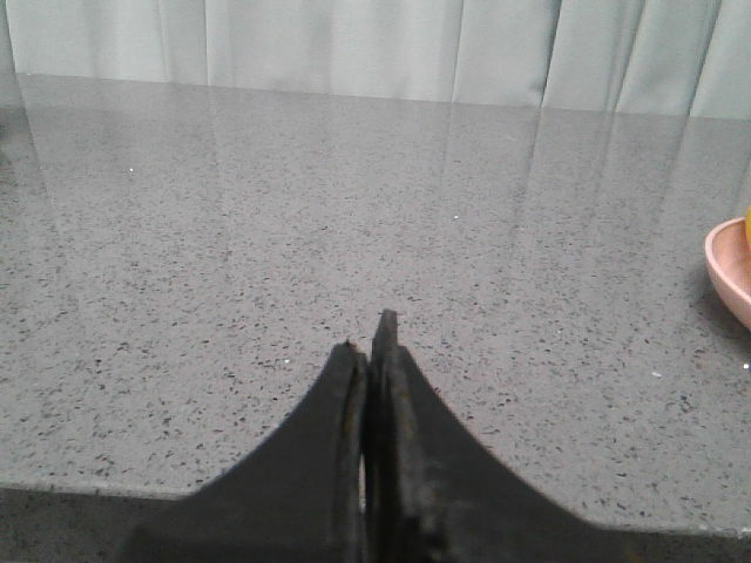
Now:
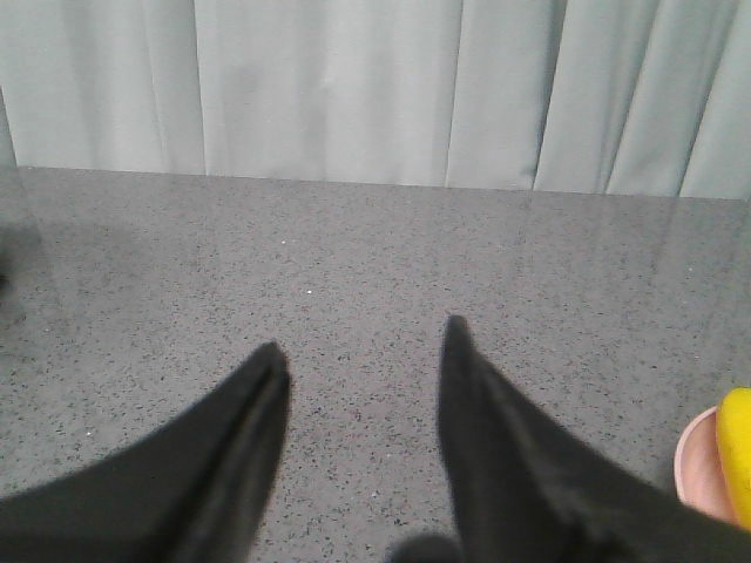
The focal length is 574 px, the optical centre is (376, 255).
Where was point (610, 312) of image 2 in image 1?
[625, 183]
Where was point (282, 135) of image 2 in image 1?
[286, 43]
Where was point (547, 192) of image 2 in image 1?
[556, 109]
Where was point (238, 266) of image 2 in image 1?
[241, 142]
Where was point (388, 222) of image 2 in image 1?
[395, 122]
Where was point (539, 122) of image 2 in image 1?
[549, 32]
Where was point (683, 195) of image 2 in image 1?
[694, 114]
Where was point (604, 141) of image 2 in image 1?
[615, 54]
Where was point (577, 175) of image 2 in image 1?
[587, 91]
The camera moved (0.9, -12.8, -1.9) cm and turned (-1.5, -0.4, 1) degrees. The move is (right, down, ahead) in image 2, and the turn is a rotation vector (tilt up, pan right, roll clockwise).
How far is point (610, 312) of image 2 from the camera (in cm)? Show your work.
In image 1: (625, 183)
Lens distortion: small
With the camera's turn undone = (625, 183) rotated by (1.5, 0.4, -1) degrees = (629, 163)
Parallax in y = 163 - 312 = -149 px
Pixels from centre = 163 - 255 = -92 px
Depth = (focal length · move down - pixels from centre · move ahead) / parallax = (574 · (-12.8) - (-92) · (-1.9)) / (-149) = (-7347.2 - 174.8) / (-149) = -7522 / (-149) = 50.5 cm
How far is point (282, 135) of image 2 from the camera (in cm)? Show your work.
In image 1: (286, 43)
Lens distortion: small
With the camera's turn undone = (286, 43) rotated by (1.5, 0.4, -1) degrees = (285, 28)
Parallax in y = 28 - 135 = -107 px
Pixels from centre = 28 - 255 = -227 px
Depth = (focal length · move down - pixels from centre · move ahead) / parallax = (574 · (-12.8) - (-227) · (-1.9)) / (-107) = (-7347.2 - 431.3) / (-107) = -7778.5 / (-107) = 72.7 cm
